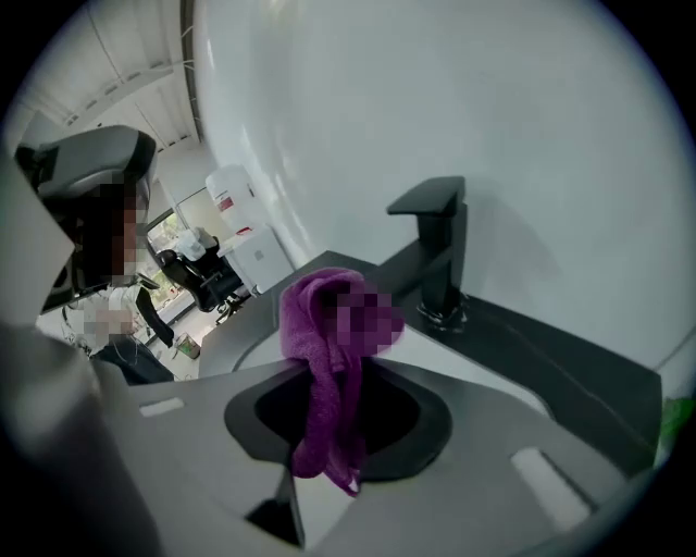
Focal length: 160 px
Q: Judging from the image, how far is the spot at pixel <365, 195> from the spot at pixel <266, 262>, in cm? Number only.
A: 98.8
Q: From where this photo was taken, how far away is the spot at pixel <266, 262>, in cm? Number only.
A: 108.1
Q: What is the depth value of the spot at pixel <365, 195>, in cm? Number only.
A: 30.2
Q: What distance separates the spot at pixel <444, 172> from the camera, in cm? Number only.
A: 17.2
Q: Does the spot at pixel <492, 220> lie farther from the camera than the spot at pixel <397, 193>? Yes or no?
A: No.
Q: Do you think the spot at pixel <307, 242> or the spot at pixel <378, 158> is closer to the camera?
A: spot at pixel <378, 158>
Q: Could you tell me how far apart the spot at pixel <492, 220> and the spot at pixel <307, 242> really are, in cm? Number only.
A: 67.9
